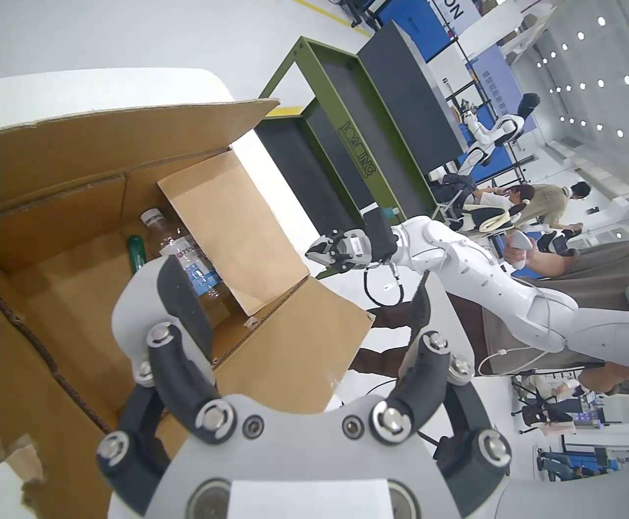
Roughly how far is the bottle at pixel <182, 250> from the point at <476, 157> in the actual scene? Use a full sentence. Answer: Measured point to point, the bottle at pixel <182, 250> and the point at <476, 157> are 3486 mm apart.
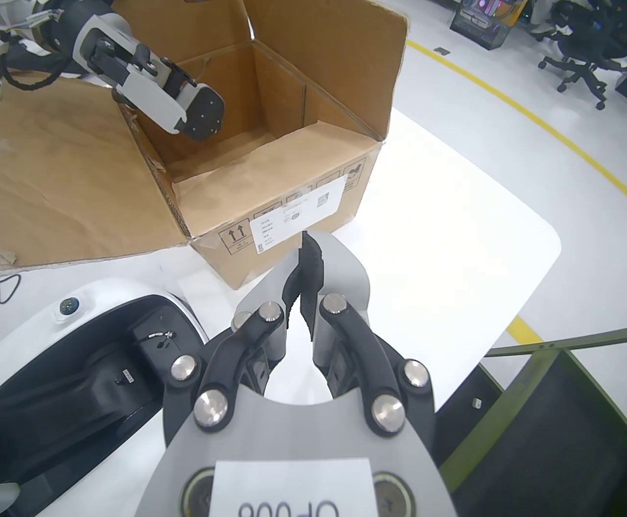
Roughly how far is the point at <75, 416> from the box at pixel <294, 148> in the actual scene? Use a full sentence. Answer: Measured point to point, the point at <75, 416> and the box at pixel <294, 148> are 772 mm apart.
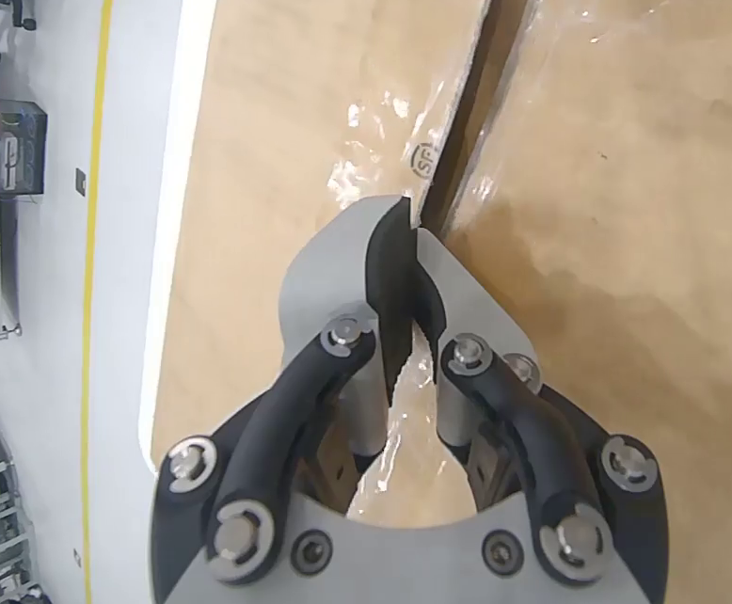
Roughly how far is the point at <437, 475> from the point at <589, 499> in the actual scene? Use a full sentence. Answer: Measured point to point, the point at <437, 475> and the point at <589, 499> are 84 mm apart.
